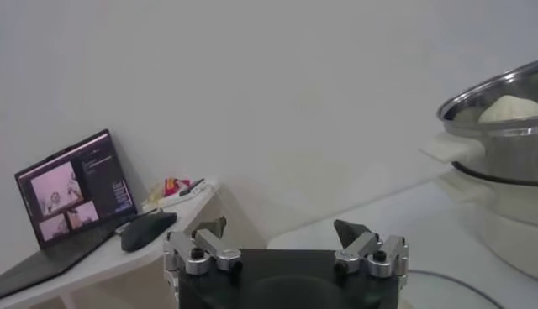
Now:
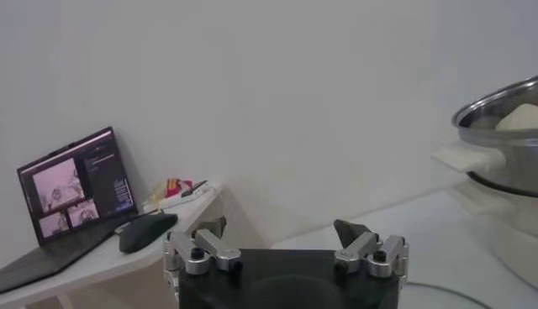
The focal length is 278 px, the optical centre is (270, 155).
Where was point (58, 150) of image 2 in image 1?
[55, 154]
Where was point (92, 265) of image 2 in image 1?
[95, 265]
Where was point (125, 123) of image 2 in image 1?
[121, 125]
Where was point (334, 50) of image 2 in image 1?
[324, 48]
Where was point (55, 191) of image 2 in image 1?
[53, 194]
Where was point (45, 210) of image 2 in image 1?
[45, 213]
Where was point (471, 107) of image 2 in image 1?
[454, 100]
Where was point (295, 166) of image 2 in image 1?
[290, 162]
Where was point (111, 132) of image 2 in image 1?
[107, 134]
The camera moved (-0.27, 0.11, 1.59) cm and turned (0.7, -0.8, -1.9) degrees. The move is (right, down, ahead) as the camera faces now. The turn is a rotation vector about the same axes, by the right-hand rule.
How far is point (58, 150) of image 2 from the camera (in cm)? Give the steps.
Same point in image 1: (55, 154)
Lens distortion: small
With the camera's turn undone = (55, 154) rotated by (-0.7, 0.8, 1.9) degrees = (61, 150)
Shift in x = 61 − 58 = 3 px, too small to triangulate
Estimated depth ≈ 77.3 cm
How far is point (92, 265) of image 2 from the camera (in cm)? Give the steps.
Same point in image 1: (95, 265)
Lens distortion: small
With the camera's turn undone = (95, 265) rotated by (-0.7, 0.8, 1.9) degrees = (96, 262)
Shift in x = 96 − 92 = 4 px, too small to triangulate
Estimated depth ≈ 47.4 cm
